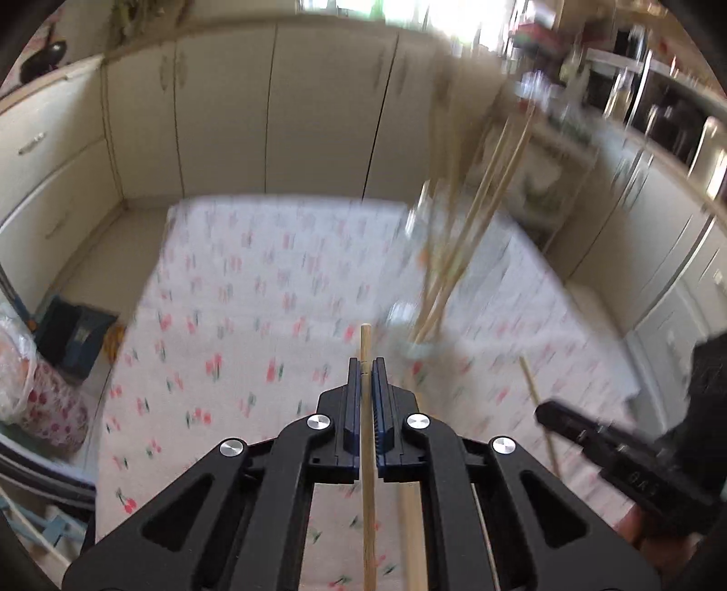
[request] Could you tell me how far apart the cherry-print tablecloth @ (255, 318) and the spot at pixel (307, 373) really are?
1) 140 mm 2) 297 mm 3) 66 mm 4) 31 mm
[reply] 3
[request] Give me the range from the camera to the spot at pixel (222, 155).
1) 2894 mm 2) 844 mm 3) 1563 mm
[reply] 2
[request] What's the depth of the cherry-print tablecloth @ (255, 318) in this frame?
1) 452 mm 2) 919 mm 3) 1870 mm 4) 222 mm
[reply] 4
[request] Tell me if the spot at pixel (307, 373) is nearer to the camera than 300 mm.
1) No 2) Yes
[reply] 2
[request] In this photo, does the spot at pixel (477, 160) lie less than 1000 mm from the point the shot was taken from?
1) No 2) Yes
[reply] 2
[request] I'd like the distance from the camera to the spot at pixel (434, 425).
1) 29 mm 2) 75 mm 3) 18 mm 4) 46 mm
[reply] 2
[request] Give an estimate of the distance between the spot at pixel (296, 82) and the spot at pixel (222, 155).
1) 380 mm 2) 195 mm
[reply] 1
